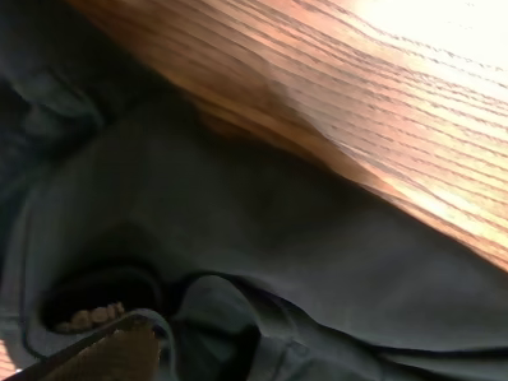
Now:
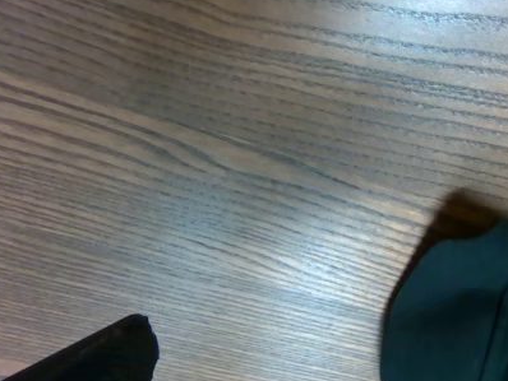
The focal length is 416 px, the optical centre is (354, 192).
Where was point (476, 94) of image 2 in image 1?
out of view
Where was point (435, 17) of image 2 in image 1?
out of view
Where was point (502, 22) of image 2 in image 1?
out of view
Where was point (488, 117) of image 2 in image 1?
out of view
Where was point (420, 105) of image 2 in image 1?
out of view
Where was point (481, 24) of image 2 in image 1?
out of view
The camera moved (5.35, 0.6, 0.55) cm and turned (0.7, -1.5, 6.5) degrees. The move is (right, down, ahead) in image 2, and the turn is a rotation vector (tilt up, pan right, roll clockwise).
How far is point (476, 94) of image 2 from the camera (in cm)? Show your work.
In image 1: out of view, so can't triangulate
Estimated depth ≈ 18.0 cm
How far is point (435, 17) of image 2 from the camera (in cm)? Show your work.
In image 1: out of view, so can't triangulate
Estimated depth ≈ 16.5 cm
